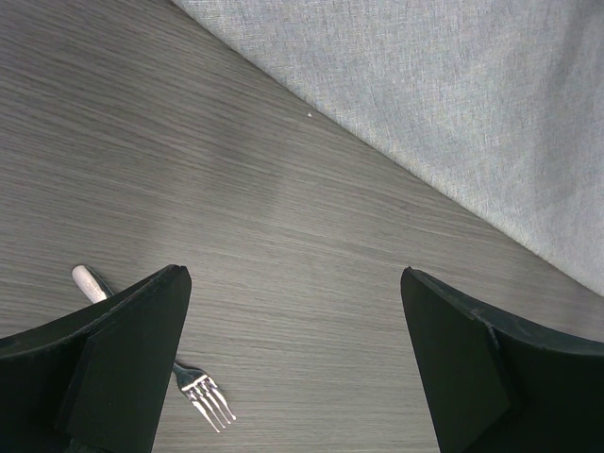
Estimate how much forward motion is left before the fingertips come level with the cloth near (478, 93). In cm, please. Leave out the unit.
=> 20.1
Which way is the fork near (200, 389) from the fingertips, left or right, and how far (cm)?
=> 7.8 left
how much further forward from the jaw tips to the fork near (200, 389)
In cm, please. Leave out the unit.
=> 0.8
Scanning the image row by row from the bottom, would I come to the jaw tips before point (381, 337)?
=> no
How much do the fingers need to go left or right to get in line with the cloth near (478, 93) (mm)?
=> 153 right
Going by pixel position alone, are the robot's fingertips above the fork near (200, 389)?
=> yes
